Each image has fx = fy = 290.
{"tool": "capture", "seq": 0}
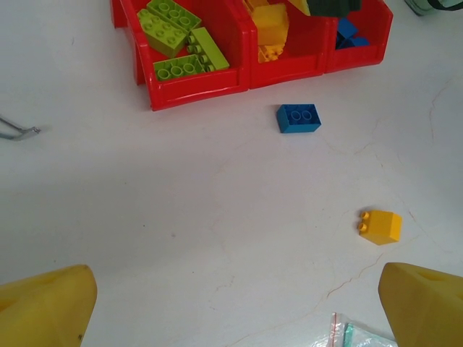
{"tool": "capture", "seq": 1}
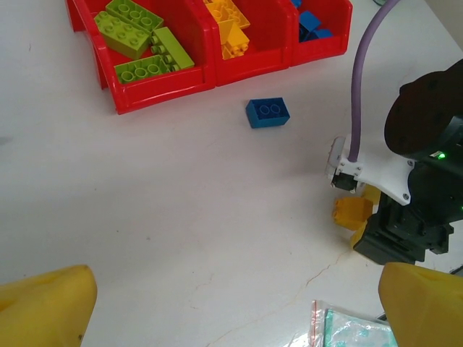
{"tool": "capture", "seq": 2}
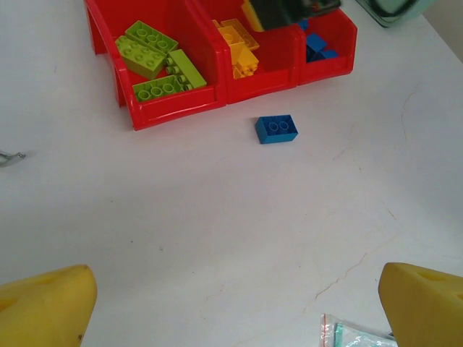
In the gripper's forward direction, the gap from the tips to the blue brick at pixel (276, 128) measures 288 mm.
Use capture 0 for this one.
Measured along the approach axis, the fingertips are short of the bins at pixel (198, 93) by 246 mm.
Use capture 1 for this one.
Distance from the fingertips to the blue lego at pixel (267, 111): 290 mm.
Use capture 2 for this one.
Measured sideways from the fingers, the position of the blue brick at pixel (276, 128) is 54 mm to the right.
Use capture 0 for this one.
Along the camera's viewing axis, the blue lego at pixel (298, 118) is 353 mm out.
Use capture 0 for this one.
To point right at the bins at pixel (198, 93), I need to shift 40 mm to the left and 17 mm up.
